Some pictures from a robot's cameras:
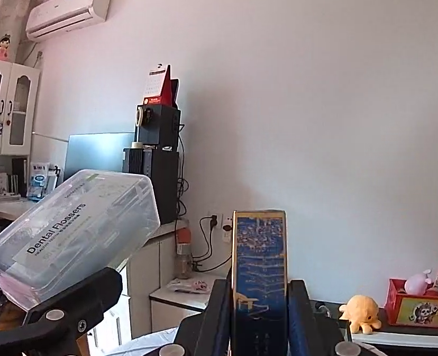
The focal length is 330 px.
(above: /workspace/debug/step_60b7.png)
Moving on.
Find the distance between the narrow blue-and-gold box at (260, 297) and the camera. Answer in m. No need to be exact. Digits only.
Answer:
0.1
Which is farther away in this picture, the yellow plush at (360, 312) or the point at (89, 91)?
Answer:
point at (89, 91)
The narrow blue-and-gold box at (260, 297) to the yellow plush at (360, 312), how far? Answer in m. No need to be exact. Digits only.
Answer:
1.3
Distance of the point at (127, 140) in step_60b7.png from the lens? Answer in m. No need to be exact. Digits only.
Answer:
1.8
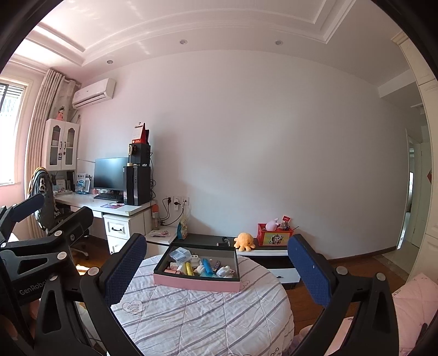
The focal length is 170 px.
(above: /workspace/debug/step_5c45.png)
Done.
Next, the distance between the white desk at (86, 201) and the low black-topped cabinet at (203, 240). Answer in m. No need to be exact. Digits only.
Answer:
1.3
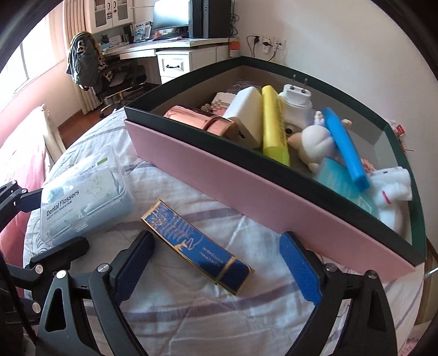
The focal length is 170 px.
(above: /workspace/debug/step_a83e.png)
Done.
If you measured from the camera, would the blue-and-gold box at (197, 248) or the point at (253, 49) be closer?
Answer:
blue-and-gold box at (197, 248)
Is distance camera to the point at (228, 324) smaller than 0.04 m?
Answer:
no
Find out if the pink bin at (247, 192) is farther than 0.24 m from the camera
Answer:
no
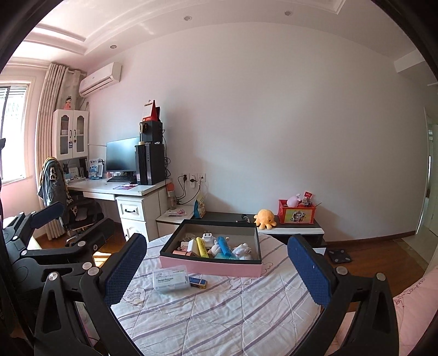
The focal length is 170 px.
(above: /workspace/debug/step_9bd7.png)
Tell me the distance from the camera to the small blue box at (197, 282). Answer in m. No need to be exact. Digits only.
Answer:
0.4
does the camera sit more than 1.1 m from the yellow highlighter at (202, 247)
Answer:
no
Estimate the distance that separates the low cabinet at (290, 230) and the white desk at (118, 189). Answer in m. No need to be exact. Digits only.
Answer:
1.5
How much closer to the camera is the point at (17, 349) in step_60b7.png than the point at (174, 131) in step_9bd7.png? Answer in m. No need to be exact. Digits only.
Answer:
1.6
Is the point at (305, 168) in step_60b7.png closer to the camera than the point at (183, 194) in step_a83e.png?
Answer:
no
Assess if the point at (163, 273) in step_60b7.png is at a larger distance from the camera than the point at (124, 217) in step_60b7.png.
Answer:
yes
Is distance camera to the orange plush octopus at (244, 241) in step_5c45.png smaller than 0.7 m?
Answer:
no
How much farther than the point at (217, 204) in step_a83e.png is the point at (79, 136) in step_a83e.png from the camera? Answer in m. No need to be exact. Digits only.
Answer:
1.2
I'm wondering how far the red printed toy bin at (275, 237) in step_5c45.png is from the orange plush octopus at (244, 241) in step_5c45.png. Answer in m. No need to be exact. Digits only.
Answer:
0.3
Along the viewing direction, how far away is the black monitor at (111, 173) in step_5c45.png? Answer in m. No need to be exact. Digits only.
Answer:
1.6
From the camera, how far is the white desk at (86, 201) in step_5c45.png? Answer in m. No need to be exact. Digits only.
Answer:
1.4
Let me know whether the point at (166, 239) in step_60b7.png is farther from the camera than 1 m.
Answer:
yes
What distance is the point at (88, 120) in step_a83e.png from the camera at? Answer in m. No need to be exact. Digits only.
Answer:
1.5
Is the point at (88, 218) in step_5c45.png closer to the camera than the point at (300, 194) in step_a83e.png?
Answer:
no
